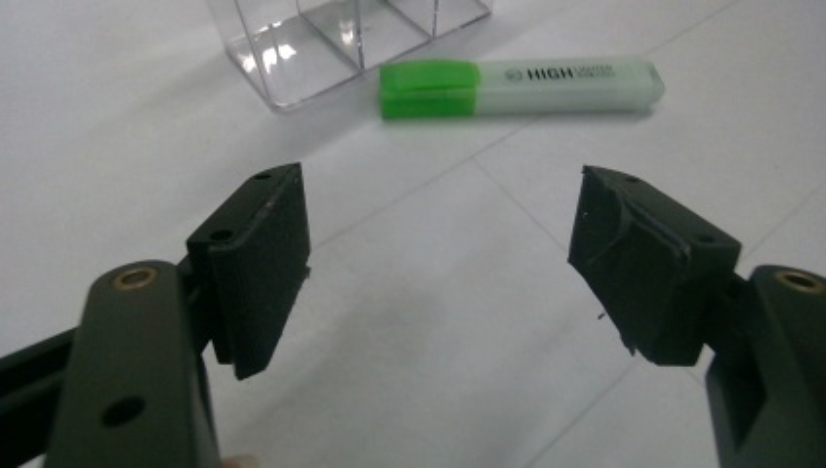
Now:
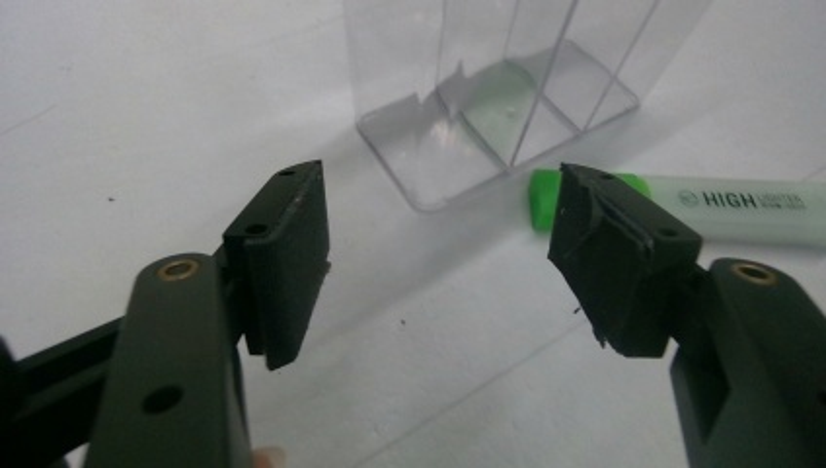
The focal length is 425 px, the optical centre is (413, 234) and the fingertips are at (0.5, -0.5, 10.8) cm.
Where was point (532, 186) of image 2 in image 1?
[381, 82]
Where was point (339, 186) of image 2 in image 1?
[207, 100]
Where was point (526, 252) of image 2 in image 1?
[377, 137]
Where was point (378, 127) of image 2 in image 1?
[245, 50]
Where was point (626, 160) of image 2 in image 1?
[472, 56]
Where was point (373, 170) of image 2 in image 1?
[239, 85]
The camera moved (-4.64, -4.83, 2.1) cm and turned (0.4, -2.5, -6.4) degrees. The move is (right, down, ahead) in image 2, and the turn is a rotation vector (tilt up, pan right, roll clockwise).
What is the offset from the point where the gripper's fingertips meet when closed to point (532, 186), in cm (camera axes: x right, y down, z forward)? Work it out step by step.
Same point in image 1: (381, 82)
Lens distortion: small
Corrected for the turn = (381, 82) rotated by (-0.4, 2.5, 6.4) degrees = (417, 84)
Parallax in x = 417 - 532 = -115 px
Pixels from centre = 417 - 413 = 4 px
Depth = (focal length * move right - pixels from centre * move ahead) / parallax = (425 * (-4.64) - 4 * 2.1) / (-115) = (-1972 - 8.4) / (-115) = -1980.4 / (-115) = 17.2 cm
Right of the camera = (x - centre x) * depth / focal length = (532 - 413) * 17.2 / 425 = 4.8 cm
Down from the camera = (y - centre y) * depth / focal length = (186 - 234) * 17.2 / 425 = -1.9 cm
Offset = (right, down, depth) - fingertips = (4.8, -1.9, 17.2) - (0.5, -0.5, 10.8) = (4.3, -1.4, 6.4) cm
If I closed now, would that point be between the fingertips? no
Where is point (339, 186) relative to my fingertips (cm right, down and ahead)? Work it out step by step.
Same point in image 1: (207, 100)
Lens distortion: small
Corrected for the turn = (207, 100) rotated by (-0.4, 2.5, 6.4) degrees = (245, 85)
Parallax in y = 85 - 186 = -101 px
Pixels from centre = 85 - 234 = -149 px
Depth = (focal length * move down - pixels from centre * move ahead) / parallax = (425 * (-4.83) - (-149) * 2.1) / (-101) = (-2052.75 - (-312.9)) / (-101) = -1739.85 / (-101) = 17.2 cm
Right of the camera = (x - centre x) * depth / focal length = (339 - 413) * 17.2 / 425 = -3.0 cm
Down from the camera = (y - centre y) * depth / focal length = (186 - 234) * 17.2 / 425 = -1.9 cm
Offset = (right, down, depth) - fingertips = (-3.0, -1.9, 17.2) - (0.5, -0.5, 10.8) = (-3.5, -1.4, 6.4) cm
If I closed now, would that point be between the fingertips? no
